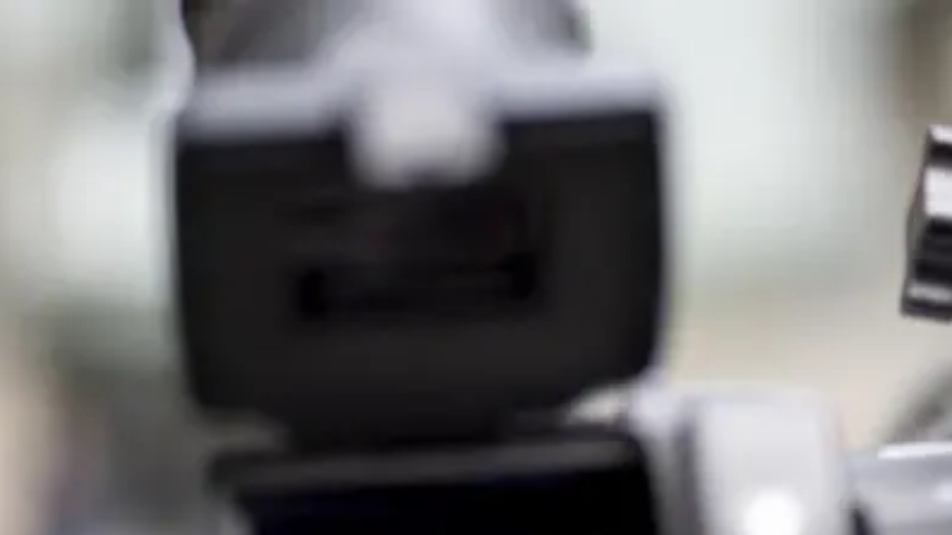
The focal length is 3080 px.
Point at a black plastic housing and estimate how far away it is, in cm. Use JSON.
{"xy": [413, 255], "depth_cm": 56.9}
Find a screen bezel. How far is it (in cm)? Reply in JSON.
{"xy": [406, 473], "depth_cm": 59.4}
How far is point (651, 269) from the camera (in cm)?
56.5
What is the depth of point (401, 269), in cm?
57.1
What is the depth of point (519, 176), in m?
0.55
